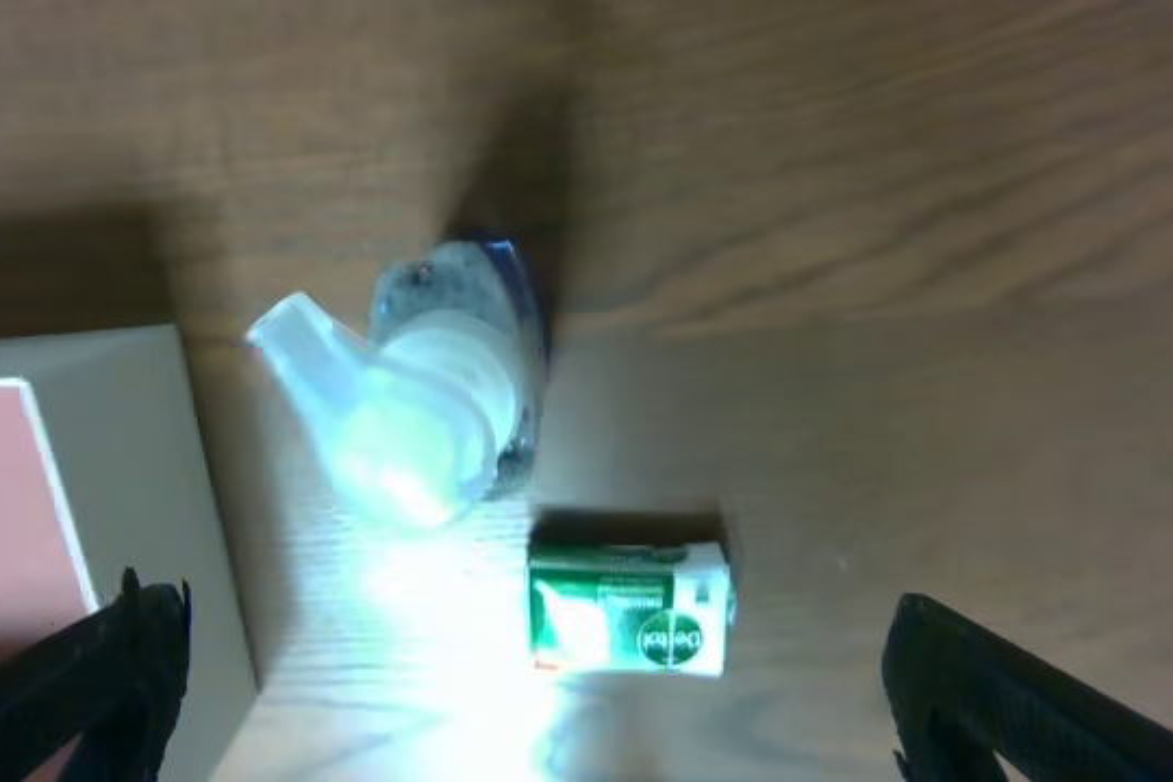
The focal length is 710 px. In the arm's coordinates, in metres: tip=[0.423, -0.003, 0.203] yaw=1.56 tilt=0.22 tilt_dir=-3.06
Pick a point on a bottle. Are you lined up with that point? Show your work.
Bottle: pixel (418, 398)
Where the gripper would land: (547, 364)
Offset right in the picture: about -0.024 m
Offset up in the picture: about 0.022 m (as if seen from straight overhead; perspective puts the point's pixel below the landing spot)
Picture right, in the arm's axes = (cos(yaw), sin(yaw)) = (cos(1.56), sin(1.56)) = (0.011, 1.000)
Picture up, in the arm's axes = (-sin(yaw), cos(yaw)) = (-1.000, 0.011)
Move = offset right * picture right + offset up * picture up = -0.024 * (0.011, 1.000) + 0.022 * (-1.000, 0.011) = (-0.022, -0.024) m
Goal = tip + move = (0.423, -0.003) + (-0.022, -0.024) = (0.401, -0.027) m
Length of the move = sqrt((-0.022)^2 + (-0.024)^2) = 0.033 m
Lined up (within 0.02 m)? 0.033 >= 0.02, so no
